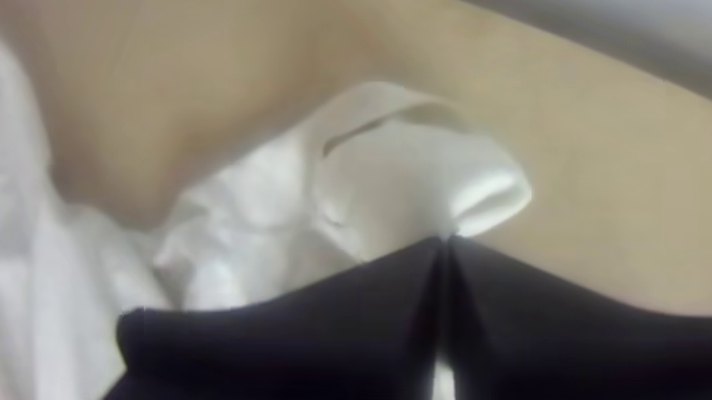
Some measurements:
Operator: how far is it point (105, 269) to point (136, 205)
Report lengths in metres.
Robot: Best guess: 0.042 m.
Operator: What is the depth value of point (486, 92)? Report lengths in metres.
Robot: I'd say 0.223 m.
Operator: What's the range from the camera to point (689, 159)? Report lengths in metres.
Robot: Looks like 0.192 m.
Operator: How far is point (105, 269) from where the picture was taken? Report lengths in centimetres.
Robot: 19.9 cm.
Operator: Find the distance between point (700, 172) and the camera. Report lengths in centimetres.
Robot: 18.8 cm or so.
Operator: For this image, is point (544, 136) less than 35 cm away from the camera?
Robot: yes
